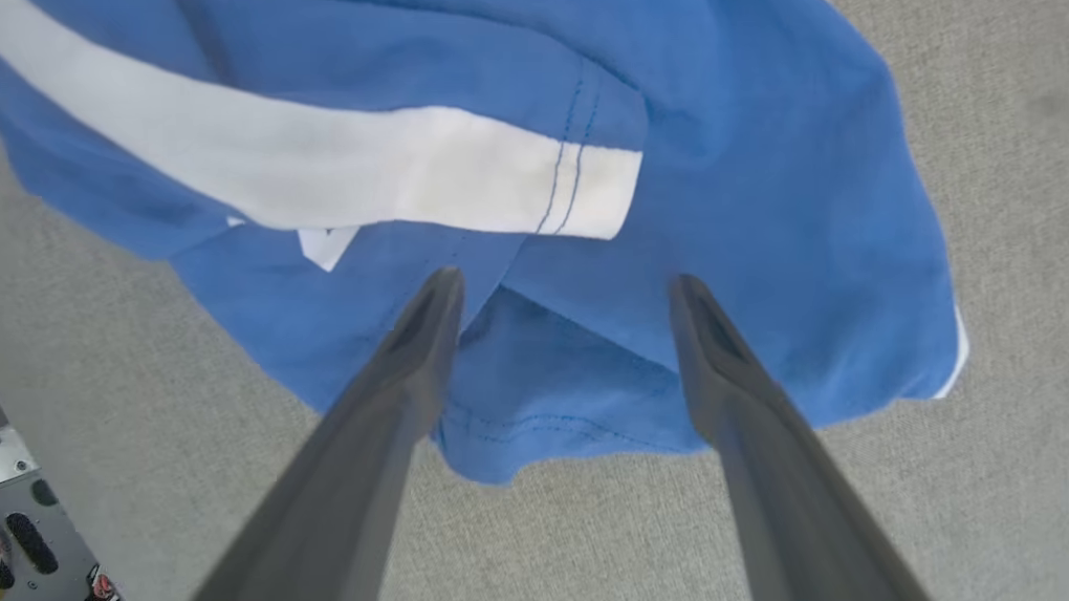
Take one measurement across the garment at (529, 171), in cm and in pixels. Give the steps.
True size ≈ 20.5 cm
Edge pixels: (16, 171), (915, 171)
Size in pixels = 915 - 16 = 899 px
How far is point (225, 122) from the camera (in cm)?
9.5
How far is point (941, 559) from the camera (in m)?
0.19
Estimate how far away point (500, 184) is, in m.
0.12
